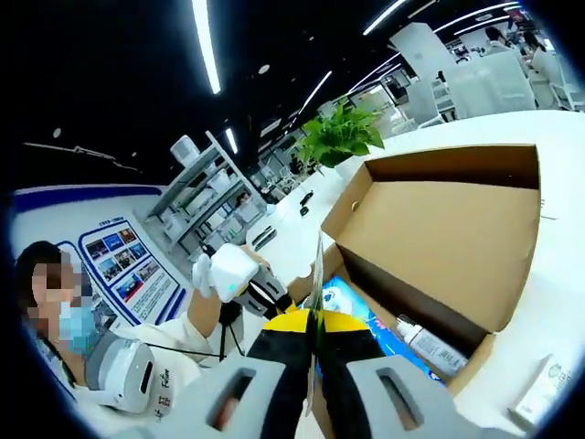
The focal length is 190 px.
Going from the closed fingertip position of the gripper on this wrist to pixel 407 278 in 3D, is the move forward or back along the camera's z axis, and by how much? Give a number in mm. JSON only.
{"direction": "forward", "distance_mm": 49}

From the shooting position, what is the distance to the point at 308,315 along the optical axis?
96mm

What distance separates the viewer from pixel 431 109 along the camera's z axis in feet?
3.833

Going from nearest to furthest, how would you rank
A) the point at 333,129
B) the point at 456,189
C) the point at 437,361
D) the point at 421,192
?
the point at 437,361
the point at 456,189
the point at 421,192
the point at 333,129

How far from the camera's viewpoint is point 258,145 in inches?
205.32

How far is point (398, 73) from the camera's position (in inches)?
135.19

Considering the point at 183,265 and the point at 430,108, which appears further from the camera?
the point at 183,265

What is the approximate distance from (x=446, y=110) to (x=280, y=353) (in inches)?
126.53

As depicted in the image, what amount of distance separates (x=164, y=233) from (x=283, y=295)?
2864mm

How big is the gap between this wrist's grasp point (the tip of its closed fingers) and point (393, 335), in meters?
0.114

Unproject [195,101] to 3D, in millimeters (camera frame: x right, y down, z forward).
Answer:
(-1721, -1830, 2096)

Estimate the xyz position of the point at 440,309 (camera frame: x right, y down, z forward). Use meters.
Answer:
(0.123, 0.081, 0.136)

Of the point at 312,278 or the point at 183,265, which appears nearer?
the point at 312,278

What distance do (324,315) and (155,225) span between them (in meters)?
3.041

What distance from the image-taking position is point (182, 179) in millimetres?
2080

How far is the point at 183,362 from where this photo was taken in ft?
0.906

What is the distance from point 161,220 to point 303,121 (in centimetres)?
470.0

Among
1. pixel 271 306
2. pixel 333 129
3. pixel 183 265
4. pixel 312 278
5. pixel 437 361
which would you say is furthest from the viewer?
pixel 183 265

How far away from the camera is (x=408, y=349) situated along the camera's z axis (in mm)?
145

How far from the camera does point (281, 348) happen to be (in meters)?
0.068

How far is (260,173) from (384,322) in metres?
5.506

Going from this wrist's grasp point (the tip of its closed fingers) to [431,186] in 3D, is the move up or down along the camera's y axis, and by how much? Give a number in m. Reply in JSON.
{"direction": "up", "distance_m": 0.104}

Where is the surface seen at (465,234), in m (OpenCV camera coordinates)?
(0.152, 0.011, 0.141)

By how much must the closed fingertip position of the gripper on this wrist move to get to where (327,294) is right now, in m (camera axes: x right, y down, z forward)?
(0.018, 0.059, 0.163)

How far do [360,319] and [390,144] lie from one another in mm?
1066

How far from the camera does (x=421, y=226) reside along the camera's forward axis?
0.199m

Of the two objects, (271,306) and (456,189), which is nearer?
(456,189)
